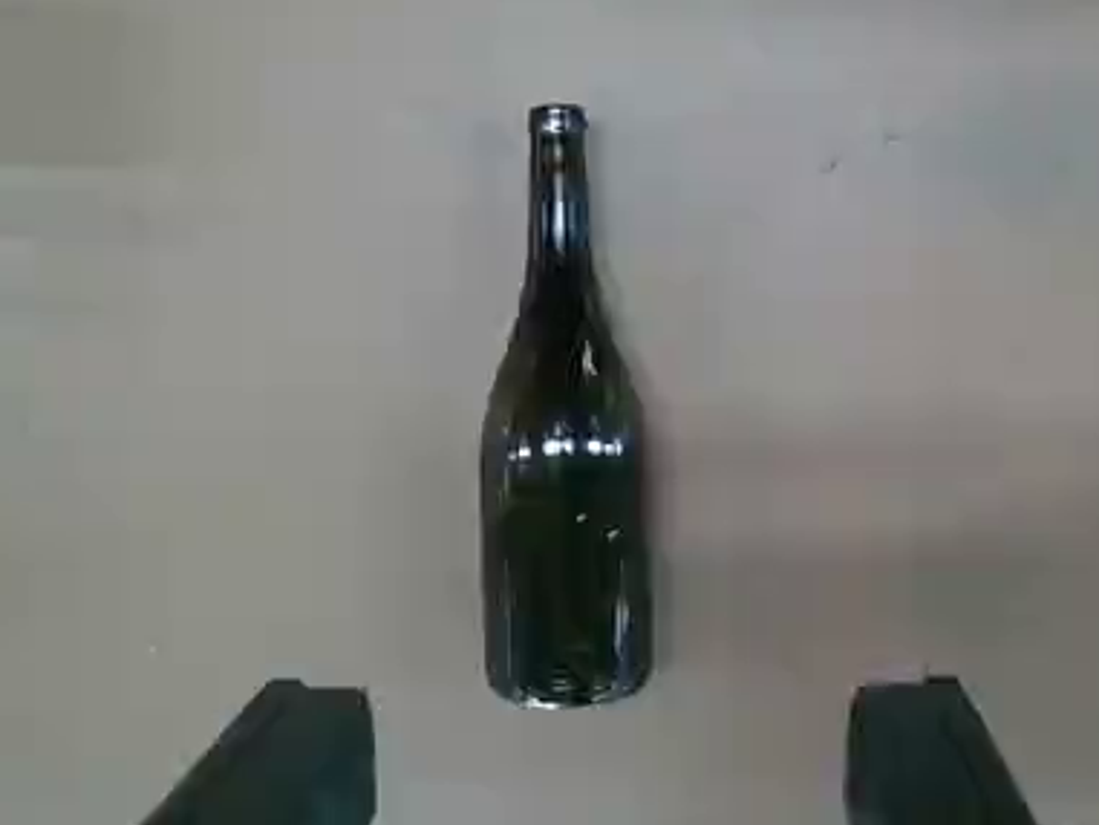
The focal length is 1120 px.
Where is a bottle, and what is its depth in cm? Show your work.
Position in the image: (566, 471)
Endpoints: (548, 105), (571, 707)
Size in pixels = √((571 - 548)² + (707 - 105)²) = 602 px
Real size ≈ 29.6 cm
Depth = focal length · real size / size in pixels = 1120 · 29.6 / 602 = 55.1 cm
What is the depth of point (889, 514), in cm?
61.3
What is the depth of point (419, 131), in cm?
59.2
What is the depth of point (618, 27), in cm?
58.6
